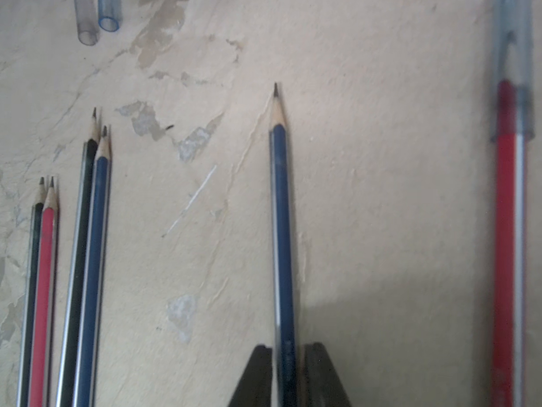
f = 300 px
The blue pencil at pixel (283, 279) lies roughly 2.6 centimeters from the fingertips.
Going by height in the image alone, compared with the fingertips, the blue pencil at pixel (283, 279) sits higher.
